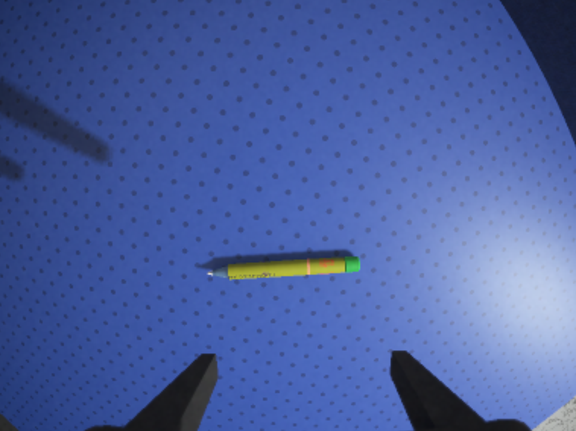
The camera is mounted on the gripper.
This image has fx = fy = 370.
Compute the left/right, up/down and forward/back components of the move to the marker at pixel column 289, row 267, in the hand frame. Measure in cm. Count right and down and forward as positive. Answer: -0.9, -1.6, 11.6
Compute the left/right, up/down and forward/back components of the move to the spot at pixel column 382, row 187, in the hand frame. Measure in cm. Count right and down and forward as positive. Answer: 5.5, -7.2, 12.2
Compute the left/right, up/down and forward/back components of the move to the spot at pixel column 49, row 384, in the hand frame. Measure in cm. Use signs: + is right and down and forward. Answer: -25.1, 10.6, 13.3
